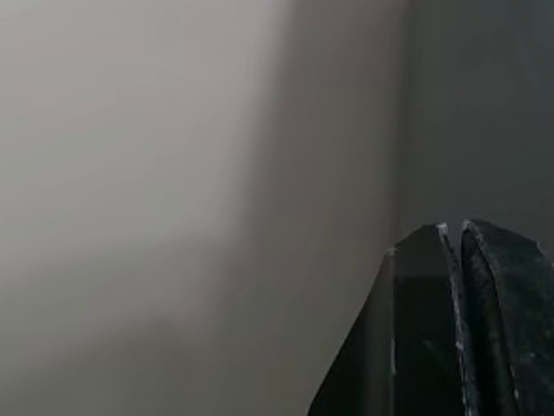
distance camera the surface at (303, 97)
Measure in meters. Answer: 0.128 m from the camera.
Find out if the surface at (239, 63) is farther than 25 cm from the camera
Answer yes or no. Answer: no
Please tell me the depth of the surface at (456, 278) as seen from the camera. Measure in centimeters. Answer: Depth: 7.2 cm.
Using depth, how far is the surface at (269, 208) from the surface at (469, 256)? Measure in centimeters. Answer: I get 4.6 cm.
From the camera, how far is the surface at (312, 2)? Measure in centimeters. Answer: I'd say 13.7 cm.
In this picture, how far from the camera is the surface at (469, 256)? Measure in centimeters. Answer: I'd say 7.4 cm.
